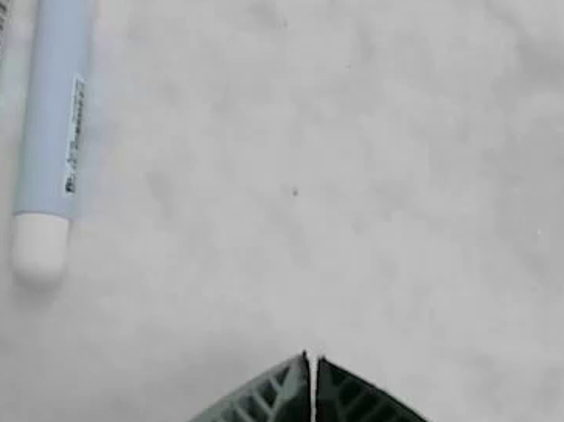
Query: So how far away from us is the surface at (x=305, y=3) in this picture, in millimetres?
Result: 208
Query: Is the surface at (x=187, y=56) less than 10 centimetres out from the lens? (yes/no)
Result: no
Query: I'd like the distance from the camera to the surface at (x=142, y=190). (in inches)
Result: 8.0
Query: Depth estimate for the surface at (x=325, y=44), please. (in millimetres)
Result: 203
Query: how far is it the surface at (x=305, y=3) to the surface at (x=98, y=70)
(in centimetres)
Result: 6.4
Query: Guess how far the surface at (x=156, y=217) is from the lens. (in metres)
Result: 0.198
